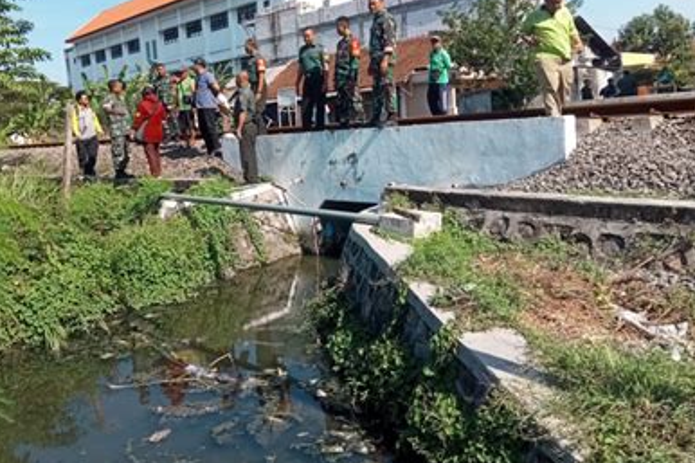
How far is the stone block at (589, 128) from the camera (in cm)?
789.5
